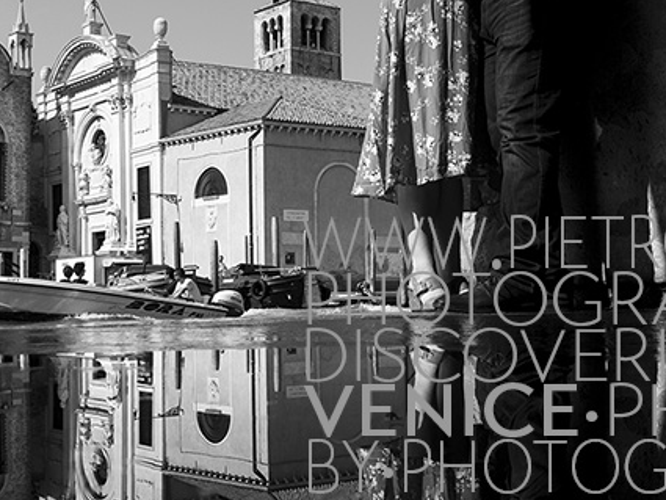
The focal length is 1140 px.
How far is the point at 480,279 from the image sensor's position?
3386 mm

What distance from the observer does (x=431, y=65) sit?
341cm

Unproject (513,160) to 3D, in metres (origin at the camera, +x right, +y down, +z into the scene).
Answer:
(0.46, -0.23, 2.95)

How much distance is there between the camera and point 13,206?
30.3 m

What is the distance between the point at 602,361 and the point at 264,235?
25.4 m

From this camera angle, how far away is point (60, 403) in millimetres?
1680

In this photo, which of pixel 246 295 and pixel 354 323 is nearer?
pixel 354 323

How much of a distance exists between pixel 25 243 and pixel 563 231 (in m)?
28.8

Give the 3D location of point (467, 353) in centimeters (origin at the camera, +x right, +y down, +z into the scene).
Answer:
(26, 20, 226)

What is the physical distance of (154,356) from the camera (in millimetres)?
2909

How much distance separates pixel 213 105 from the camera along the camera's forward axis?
3203 cm

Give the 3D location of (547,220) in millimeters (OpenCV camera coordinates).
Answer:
(551, -78, 2950)

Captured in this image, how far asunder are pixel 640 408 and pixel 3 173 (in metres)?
30.4

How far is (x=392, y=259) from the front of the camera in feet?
65.6

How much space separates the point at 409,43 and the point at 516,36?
0.61 metres

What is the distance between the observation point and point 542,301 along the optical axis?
9.83 feet

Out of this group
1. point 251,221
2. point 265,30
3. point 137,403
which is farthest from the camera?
point 265,30

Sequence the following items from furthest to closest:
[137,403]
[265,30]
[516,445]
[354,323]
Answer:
1. [265,30]
2. [354,323]
3. [137,403]
4. [516,445]

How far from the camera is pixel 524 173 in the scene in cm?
293

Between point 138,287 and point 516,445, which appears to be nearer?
point 516,445

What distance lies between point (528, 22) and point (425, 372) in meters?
1.25

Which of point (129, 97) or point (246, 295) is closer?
point (246, 295)

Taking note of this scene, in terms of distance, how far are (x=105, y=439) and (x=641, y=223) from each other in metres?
2.11
